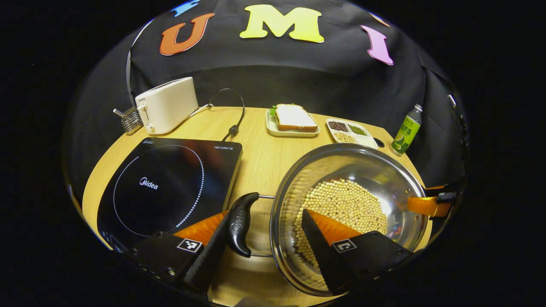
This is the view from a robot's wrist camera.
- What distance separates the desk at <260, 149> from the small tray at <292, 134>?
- The Euclidean distance from the desk at <260, 149> to the small tray at <292, 134> measures 100 millimeters.
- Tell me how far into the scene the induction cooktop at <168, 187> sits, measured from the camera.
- Relative to the camera, the induction cooktop at <168, 187> sits at a depth of 146 millimeters.
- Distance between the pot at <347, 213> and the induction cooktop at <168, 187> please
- As the crow flies, the pot at <347, 213> to the induction cooktop at <168, 187> is 269 millimeters.
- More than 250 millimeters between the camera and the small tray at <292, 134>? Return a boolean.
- true
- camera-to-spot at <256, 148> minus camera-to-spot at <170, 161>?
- The depth of the spot at <256, 148> exceeds that of the spot at <170, 161> by 126 millimeters.
